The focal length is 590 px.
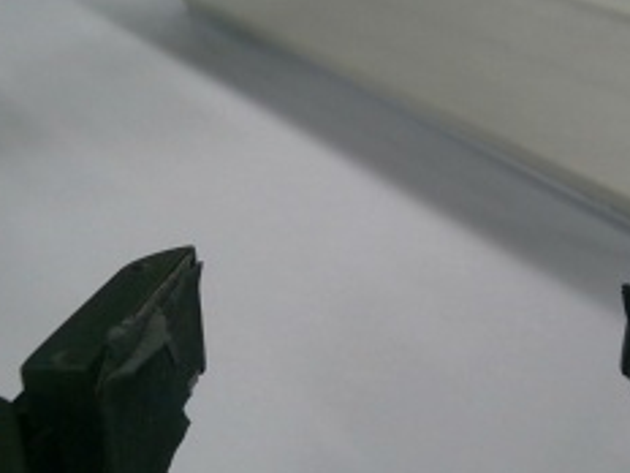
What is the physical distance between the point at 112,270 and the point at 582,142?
0.230 metres

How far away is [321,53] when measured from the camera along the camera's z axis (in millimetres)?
360

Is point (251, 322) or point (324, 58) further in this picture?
point (324, 58)

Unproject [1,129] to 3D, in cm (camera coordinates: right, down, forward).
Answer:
(-19.3, -6.6, 38.2)

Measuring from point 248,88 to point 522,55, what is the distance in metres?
0.163

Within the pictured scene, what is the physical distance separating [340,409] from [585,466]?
87 millimetres

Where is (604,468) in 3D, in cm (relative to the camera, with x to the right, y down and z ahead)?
(9.6, 7.7, 18.6)

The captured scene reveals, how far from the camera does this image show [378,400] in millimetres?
218

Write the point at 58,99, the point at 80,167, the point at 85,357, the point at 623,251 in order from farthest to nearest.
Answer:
the point at 58,99, the point at 80,167, the point at 623,251, the point at 85,357

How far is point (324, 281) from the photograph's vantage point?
26.0 centimetres

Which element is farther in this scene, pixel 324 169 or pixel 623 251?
pixel 324 169

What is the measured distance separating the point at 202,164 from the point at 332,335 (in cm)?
13.7

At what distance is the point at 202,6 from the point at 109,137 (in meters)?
0.133

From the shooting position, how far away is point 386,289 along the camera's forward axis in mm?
251

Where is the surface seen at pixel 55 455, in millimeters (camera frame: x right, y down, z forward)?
(-29, 25, 68)

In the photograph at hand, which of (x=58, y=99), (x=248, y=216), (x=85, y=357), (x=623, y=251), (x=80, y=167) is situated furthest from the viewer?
(x=58, y=99)

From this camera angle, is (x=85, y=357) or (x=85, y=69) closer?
(x=85, y=357)

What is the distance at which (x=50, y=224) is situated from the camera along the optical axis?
317 millimetres

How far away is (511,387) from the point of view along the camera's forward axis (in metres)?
0.211

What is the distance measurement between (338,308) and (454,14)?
0.216 metres

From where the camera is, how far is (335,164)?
309mm

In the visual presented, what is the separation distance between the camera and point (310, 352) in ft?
0.778

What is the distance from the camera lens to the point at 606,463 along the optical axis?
0.613 feet
